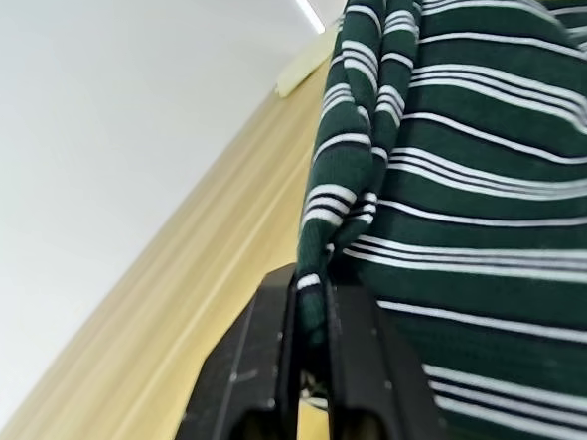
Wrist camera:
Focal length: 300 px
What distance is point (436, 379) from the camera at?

7.7cm.

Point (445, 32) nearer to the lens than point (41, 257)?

Yes.

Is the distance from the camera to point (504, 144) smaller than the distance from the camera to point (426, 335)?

No.

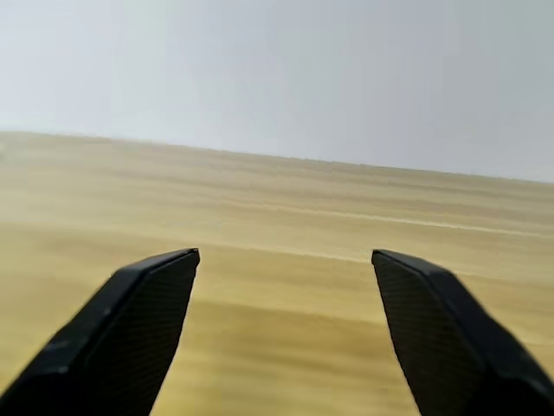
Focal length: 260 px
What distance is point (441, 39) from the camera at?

46.8cm.

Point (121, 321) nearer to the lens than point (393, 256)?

Yes.

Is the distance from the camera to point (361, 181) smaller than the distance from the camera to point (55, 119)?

Yes.

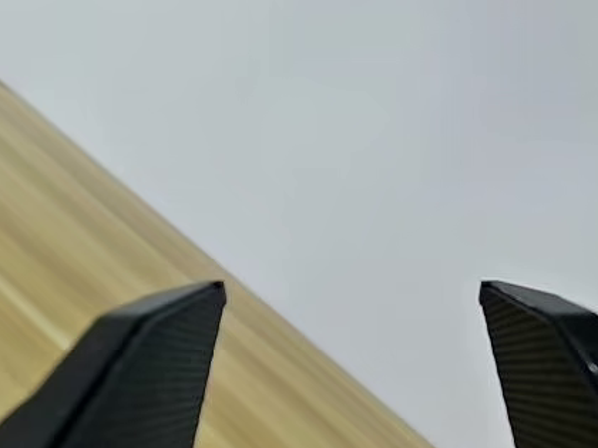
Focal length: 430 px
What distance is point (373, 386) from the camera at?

60.2cm.

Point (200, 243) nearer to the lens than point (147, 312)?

No.

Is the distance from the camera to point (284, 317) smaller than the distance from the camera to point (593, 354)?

No.

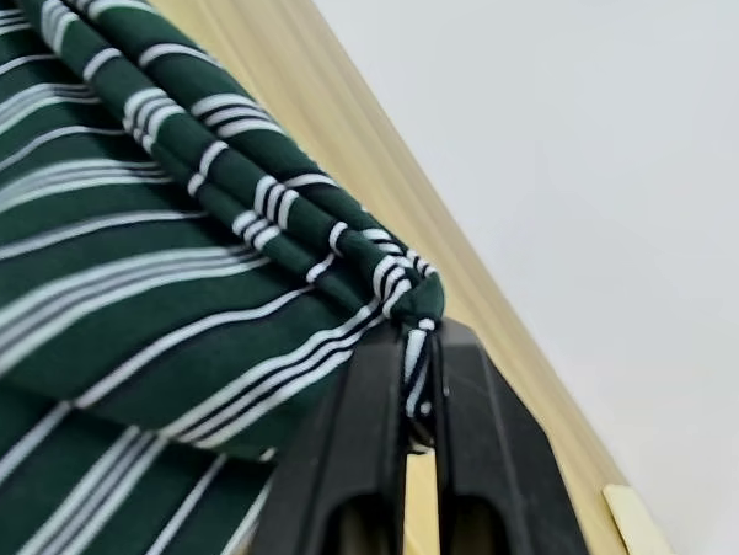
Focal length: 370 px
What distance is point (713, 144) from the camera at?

44.2cm.

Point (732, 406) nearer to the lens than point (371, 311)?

No.

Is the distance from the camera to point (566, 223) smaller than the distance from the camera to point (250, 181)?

No.

